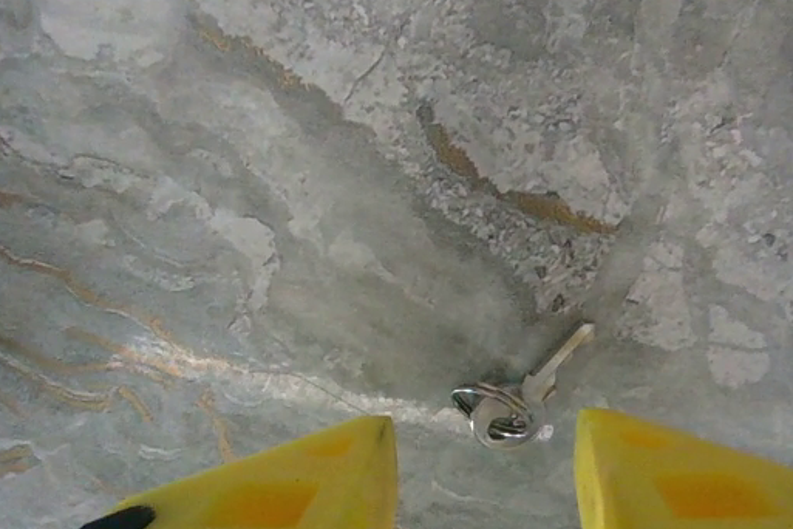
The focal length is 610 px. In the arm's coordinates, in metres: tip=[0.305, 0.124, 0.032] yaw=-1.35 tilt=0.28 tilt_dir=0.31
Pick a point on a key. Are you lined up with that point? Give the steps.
Key: pixel (541, 382)
Going straight down, the gripper lands at: (488, 384)
Offset right in the picture ≈ 0.009 m
Offset up in the picture ≈ 0.000 m
Picture right, in the arm's axes = (cos(yaw), sin(yaw)) = (cos(-1.35), sin(-1.35)) = (0.219, -0.976)
Picture up, in the arm's axes = (-sin(yaw), cos(yaw)) = (0.976, 0.219)
Move = offset right × picture right + offset up × picture up = 0.009 × (0.219, -0.976) + 0.000 × (0.976, 0.219) = (0.002, -0.009) m
Target = tip + move = (0.305, 0.124) + (0.002, -0.009) = (0.307, 0.115) m
Length of the move = √(0.002² + (-0.009)²) = 0.009 m
Lined up (within 0.02 m)? 0.009 < 0.02, so yes
